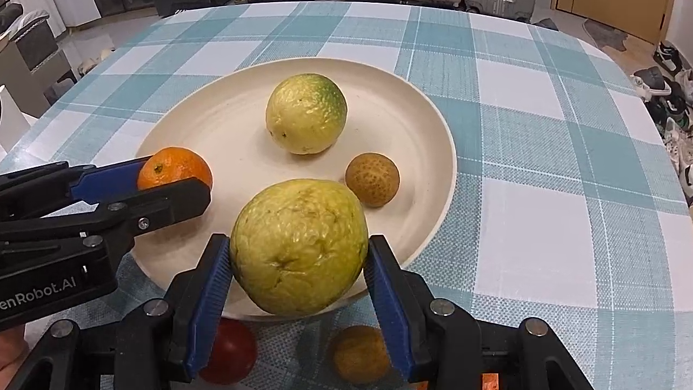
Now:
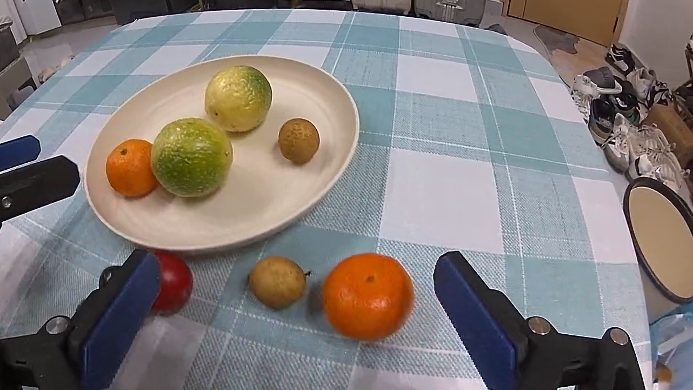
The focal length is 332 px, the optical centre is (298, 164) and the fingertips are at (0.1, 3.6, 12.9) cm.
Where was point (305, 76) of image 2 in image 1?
[382, 86]
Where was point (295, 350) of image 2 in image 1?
out of view
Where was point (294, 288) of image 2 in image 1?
[384, 365]
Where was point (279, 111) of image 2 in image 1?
[352, 127]
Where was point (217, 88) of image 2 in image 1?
[284, 103]
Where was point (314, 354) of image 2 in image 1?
out of view
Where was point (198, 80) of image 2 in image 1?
[253, 85]
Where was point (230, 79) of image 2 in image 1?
[300, 92]
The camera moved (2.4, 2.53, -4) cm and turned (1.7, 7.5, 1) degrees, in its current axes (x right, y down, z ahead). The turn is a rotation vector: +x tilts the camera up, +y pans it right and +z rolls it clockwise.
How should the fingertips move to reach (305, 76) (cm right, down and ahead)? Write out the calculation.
In image 1: (382, 86)
Lens distortion: too large to triangulate
Depth by eye ≈ 28.8 cm
Right of the camera ≈ 0.7 cm
Down from the camera ≈ -7.8 cm
Offset = (right, down, depth) − fingertips = (0.7, -7.8, 28.8) − (0.1, 3.6, 12.9) = (0.6, -11.4, 15.9) cm
Would closing now pinch that exact spot? no
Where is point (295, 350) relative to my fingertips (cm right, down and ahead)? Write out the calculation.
In image 1: out of view, so can't triangulate
Depth by eye ≈ 15.1 cm
Right of the camera ≈ -0.1 cm
Down from the camera ≈ 9.5 cm
Offset = (right, down, depth) − fingertips = (-0.1, 9.5, 15.1) − (0.1, 3.6, 12.9) = (-0.2, 5.9, 2.2) cm
Would closing now pinch that exact spot? no
